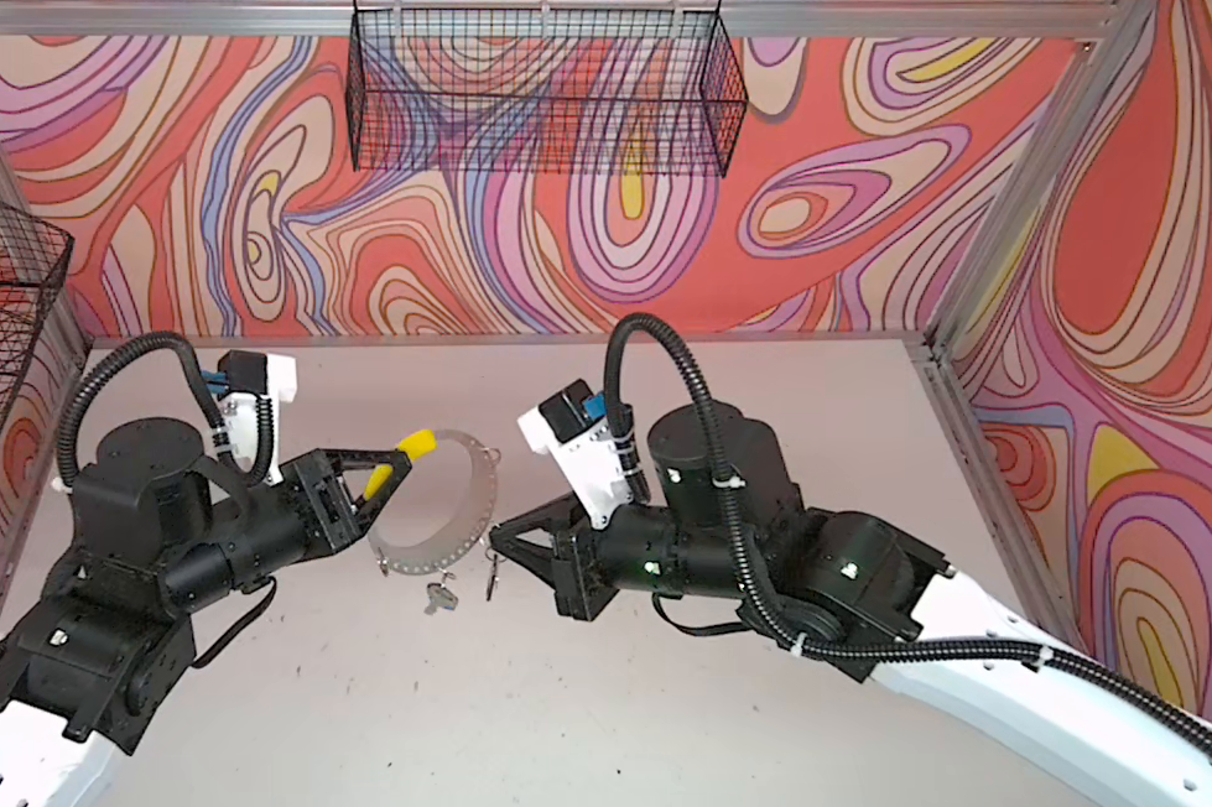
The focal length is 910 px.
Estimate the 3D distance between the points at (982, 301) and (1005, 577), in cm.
39.9
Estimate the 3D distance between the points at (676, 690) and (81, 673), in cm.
62.4
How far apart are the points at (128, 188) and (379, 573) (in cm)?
70.0
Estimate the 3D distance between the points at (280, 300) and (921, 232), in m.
0.844
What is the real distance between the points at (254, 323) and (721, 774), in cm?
81.7
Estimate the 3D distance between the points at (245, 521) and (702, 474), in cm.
27.8
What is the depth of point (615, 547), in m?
0.589
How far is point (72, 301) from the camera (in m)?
1.224
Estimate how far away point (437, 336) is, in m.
1.278
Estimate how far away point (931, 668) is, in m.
0.470
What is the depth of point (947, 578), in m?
0.492
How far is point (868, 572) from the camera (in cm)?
49.6
